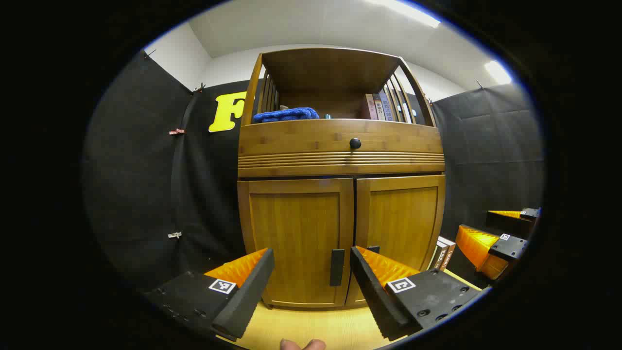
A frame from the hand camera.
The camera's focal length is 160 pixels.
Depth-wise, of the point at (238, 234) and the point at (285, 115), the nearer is the point at (285, 115).
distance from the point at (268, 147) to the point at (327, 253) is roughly 33.5 centimeters
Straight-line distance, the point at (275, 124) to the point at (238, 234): 73.3 centimeters.
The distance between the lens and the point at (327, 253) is 35.1 centimeters.
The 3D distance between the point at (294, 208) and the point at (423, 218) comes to 35.1 centimeters.
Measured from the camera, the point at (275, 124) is 36.2 centimeters away.
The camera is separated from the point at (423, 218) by 33.3 centimeters.
